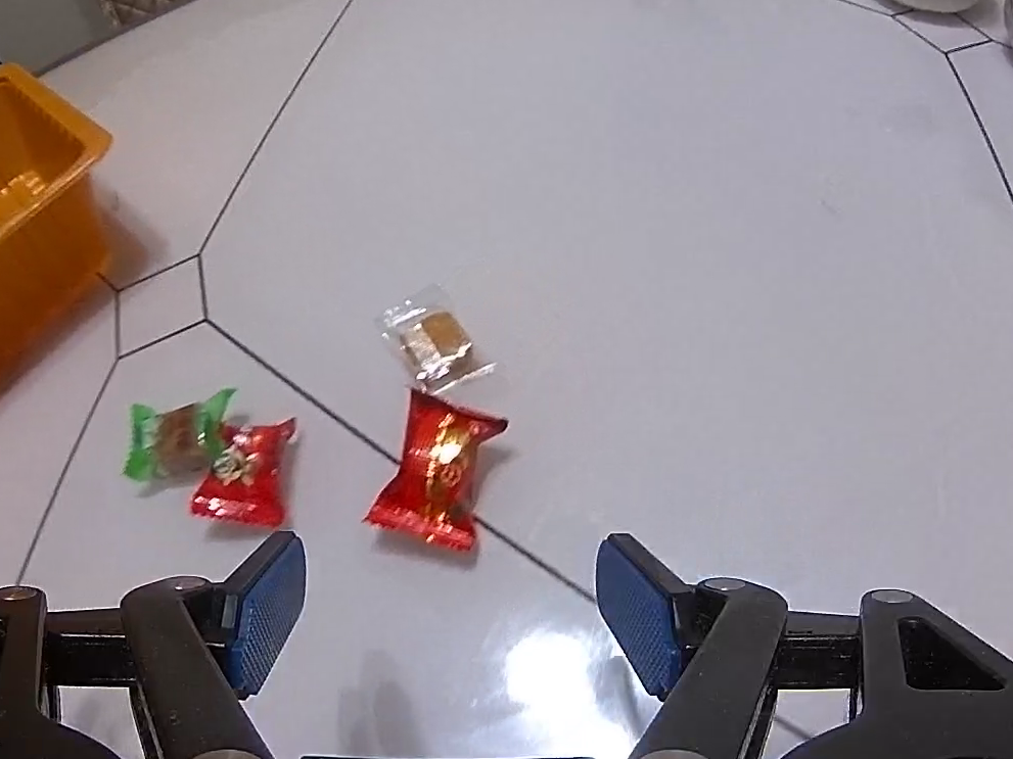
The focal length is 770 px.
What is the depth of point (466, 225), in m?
0.315
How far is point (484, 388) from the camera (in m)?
0.263
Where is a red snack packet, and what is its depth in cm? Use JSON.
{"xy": [425, 500], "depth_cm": 22.8}
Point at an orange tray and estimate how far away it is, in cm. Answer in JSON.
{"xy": [4, 154], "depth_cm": 42.6}
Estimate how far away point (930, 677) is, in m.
0.071
